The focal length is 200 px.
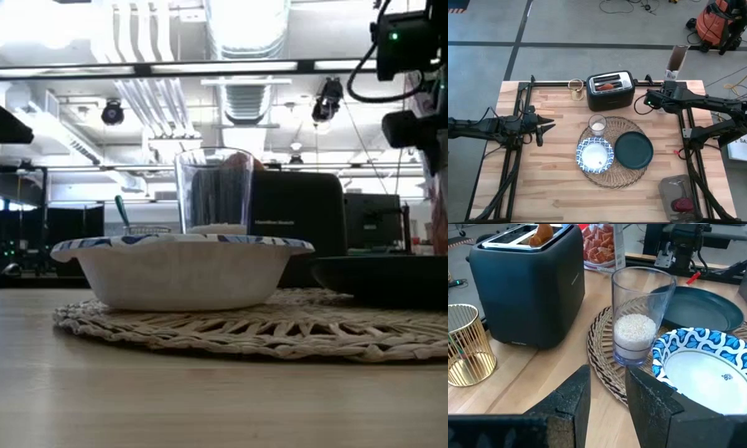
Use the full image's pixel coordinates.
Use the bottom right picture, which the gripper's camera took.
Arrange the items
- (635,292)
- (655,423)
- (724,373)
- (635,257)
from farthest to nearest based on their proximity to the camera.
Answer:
(635,257) → (724,373) → (635,292) → (655,423)

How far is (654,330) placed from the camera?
299mm

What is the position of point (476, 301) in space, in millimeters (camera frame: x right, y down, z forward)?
(-1301, -364, 2104)

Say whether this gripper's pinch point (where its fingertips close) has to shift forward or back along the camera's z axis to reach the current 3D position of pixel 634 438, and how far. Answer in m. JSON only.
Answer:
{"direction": "forward", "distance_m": 0.148}

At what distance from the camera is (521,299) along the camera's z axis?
0.30 metres

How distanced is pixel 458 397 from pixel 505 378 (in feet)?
0.23

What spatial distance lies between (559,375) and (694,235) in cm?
56.7

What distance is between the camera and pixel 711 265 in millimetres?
764

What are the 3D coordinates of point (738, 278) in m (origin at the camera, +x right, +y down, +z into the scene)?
(0.442, -0.181, 0.645)

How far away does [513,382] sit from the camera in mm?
317

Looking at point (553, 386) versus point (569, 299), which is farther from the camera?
point (569, 299)

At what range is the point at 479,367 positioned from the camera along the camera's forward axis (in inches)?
12.46

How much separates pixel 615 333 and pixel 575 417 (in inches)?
10.28

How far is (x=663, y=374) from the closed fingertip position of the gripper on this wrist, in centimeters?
19.5

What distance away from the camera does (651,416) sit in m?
0.07

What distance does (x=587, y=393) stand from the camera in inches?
3.38

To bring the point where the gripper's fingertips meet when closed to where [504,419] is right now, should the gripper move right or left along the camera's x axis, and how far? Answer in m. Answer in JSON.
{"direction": "left", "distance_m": 0.022}

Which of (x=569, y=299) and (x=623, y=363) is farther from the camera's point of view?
(x=569, y=299)

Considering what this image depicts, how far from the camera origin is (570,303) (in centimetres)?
39.2

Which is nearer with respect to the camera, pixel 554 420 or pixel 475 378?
pixel 554 420

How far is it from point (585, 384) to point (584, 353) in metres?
0.30

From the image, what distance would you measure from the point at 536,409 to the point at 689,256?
0.73m

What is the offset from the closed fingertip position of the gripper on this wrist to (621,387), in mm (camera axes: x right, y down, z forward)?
(31, 60, 205)

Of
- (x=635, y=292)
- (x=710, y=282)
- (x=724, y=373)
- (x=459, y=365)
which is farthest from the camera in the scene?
(x=710, y=282)

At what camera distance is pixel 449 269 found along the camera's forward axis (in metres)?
2.76

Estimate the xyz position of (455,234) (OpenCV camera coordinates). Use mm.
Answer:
(-2712, -1929, 3716)
